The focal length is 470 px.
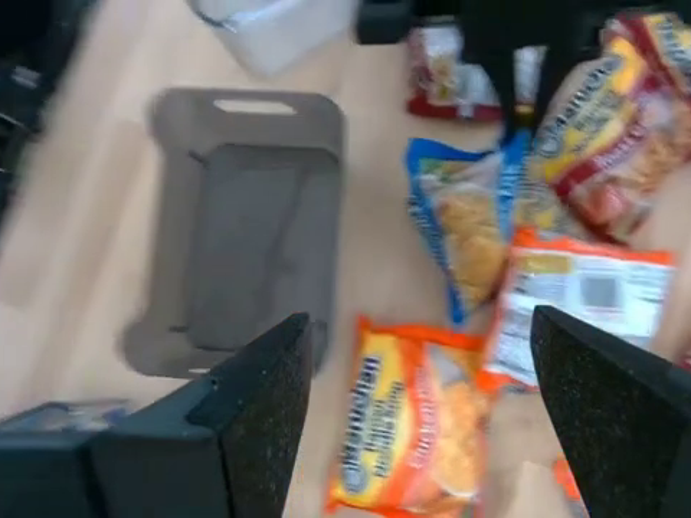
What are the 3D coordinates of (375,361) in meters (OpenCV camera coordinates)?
(0.022, 0.077, 0.350)

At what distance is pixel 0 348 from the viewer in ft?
1.32

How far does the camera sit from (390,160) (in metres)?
0.40

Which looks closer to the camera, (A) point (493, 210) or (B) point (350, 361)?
(A) point (493, 210)

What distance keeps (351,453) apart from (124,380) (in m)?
0.20

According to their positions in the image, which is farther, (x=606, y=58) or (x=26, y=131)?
(x=26, y=131)

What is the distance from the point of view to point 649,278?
319mm

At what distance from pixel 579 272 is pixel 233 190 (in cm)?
28.1

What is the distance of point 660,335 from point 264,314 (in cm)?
31.8

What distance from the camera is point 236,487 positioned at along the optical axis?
0.06 meters

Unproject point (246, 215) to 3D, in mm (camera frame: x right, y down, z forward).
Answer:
(-82, -37, 400)

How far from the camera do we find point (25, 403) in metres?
0.39

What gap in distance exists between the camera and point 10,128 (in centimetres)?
40.1

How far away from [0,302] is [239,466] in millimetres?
440

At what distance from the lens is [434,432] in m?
0.34

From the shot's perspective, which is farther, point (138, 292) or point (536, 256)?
point (138, 292)

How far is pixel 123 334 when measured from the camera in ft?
1.30

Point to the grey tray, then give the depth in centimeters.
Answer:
(251, 232), 39.7 centimeters
